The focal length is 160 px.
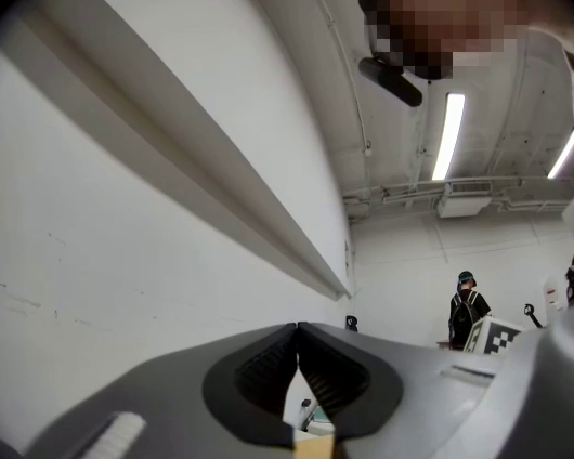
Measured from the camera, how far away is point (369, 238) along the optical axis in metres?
3.138

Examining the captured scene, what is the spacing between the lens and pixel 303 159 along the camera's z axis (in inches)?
39.04

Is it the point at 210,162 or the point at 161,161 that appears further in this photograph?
the point at 210,162

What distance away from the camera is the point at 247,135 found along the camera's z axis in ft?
1.566

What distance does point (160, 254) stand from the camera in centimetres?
35.1

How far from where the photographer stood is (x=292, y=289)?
985mm

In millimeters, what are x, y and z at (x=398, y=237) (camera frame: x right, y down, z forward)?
(2207, 125, 2876)

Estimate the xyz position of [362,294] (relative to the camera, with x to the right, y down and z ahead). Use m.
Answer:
(1.376, 1.179, 2.660)

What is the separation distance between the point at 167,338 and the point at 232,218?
451 mm

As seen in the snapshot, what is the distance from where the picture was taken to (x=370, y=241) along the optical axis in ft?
10.149

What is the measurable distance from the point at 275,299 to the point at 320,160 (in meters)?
1.253

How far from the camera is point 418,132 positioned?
164.2cm

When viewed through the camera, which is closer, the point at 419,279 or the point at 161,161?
the point at 161,161

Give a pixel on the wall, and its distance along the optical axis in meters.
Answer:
(277, 303), 0.800 meters

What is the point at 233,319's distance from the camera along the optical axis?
52.0 cm

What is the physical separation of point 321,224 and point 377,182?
2212 mm

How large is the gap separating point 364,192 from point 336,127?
1.266 m

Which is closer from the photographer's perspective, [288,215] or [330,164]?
[288,215]
